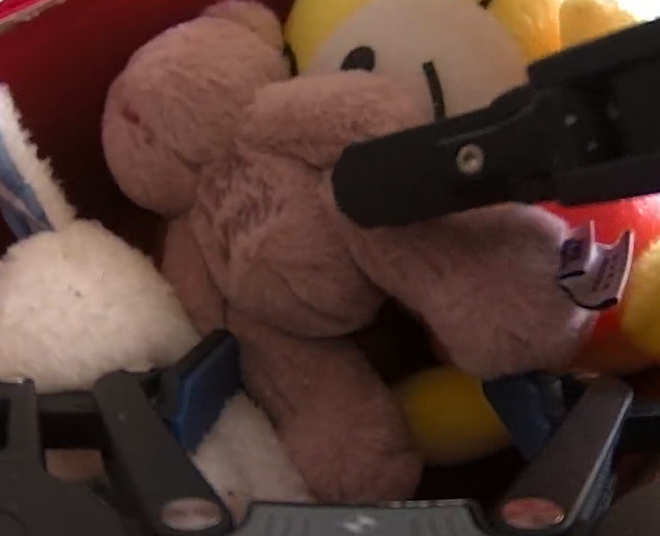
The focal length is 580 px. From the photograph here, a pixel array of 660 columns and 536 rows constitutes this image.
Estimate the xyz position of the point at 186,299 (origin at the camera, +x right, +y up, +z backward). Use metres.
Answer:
(-0.038, -0.009, -0.152)

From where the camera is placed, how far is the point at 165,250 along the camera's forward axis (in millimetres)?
160

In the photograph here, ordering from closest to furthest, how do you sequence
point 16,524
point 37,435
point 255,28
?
point 16,524
point 37,435
point 255,28

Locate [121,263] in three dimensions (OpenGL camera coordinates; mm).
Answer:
(-51, 0, -138)

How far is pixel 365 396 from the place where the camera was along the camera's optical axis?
0.144m

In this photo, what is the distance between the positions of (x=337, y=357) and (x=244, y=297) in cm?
2.8

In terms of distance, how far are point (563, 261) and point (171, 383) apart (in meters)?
0.081

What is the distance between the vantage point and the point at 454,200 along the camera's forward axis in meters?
0.093

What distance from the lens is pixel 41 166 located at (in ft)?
0.472

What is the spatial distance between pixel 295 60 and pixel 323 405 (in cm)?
9.9

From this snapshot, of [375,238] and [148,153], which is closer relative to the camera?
[375,238]

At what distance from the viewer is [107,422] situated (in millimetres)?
85

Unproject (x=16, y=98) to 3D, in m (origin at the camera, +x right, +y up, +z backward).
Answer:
(-0.096, 0.048, -0.152)

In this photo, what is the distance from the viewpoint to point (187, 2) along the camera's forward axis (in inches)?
6.50

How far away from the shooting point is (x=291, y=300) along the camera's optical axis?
0.138 m

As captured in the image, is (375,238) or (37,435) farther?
(375,238)

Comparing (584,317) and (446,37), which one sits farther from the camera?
(446,37)

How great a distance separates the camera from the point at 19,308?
0.115 metres

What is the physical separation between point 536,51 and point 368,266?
0.218 ft

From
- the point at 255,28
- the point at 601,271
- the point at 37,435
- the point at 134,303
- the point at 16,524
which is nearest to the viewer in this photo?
the point at 16,524

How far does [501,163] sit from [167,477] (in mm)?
64

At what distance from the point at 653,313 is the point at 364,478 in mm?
79

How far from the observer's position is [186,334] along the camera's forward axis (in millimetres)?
142
